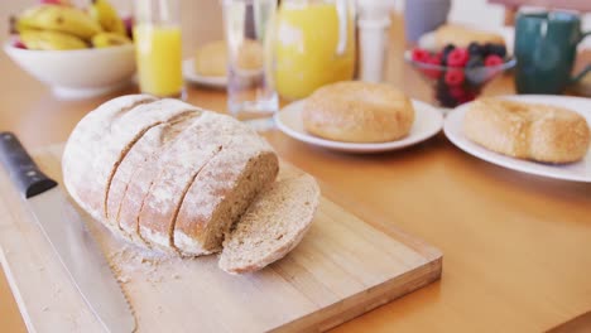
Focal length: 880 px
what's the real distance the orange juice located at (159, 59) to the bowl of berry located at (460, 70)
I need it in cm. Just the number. 41
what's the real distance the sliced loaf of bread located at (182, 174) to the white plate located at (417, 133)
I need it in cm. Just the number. 35
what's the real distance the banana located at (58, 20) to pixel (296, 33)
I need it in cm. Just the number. 33
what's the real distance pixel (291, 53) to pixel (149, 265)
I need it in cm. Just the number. 47
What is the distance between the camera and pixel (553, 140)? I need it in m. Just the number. 0.94
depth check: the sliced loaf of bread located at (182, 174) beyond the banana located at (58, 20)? No
